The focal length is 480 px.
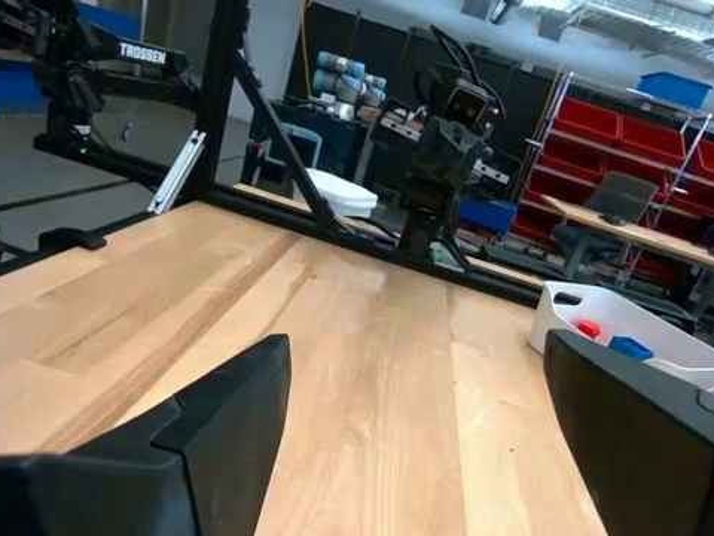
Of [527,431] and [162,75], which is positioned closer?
[527,431]

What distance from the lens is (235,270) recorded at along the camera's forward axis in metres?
0.559

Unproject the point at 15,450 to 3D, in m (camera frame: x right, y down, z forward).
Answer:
(-0.187, 0.100, 0.263)

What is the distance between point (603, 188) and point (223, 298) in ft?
12.811

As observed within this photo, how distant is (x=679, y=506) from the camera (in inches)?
2.42

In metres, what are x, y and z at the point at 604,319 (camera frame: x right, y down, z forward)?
(0.348, 0.072, 0.661)

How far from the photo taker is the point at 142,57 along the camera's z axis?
34.83 inches

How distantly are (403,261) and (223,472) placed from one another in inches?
26.98

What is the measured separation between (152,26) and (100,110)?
14.209 feet

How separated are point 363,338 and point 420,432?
0.450ft

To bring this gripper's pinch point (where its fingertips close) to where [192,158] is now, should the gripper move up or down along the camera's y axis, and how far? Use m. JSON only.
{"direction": "up", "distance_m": 0.197}

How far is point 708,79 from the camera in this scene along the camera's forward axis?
4313 mm

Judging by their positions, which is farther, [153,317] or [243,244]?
[243,244]

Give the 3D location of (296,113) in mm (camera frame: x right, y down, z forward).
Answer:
(-382, -980, 3053)

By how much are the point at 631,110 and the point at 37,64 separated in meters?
4.591

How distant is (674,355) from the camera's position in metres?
0.573

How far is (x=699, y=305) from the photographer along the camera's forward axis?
3.763 m

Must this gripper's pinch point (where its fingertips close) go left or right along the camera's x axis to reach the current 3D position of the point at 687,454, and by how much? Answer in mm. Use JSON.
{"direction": "right", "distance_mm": 30}

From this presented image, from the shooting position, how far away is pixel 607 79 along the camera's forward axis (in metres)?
4.409

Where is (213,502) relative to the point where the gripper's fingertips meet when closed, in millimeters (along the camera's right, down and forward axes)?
(-33, 13, -43)

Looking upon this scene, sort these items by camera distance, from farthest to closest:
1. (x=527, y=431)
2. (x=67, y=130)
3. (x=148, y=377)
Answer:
(x=67, y=130) → (x=527, y=431) → (x=148, y=377)

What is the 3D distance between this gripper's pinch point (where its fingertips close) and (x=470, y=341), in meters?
0.473

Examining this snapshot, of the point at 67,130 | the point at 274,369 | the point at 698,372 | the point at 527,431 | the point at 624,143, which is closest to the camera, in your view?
the point at 274,369

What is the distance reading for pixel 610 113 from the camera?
4.006 meters

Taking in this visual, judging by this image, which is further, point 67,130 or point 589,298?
point 67,130

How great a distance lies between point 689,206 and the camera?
3.978 m

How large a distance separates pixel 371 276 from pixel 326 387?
0.289 metres
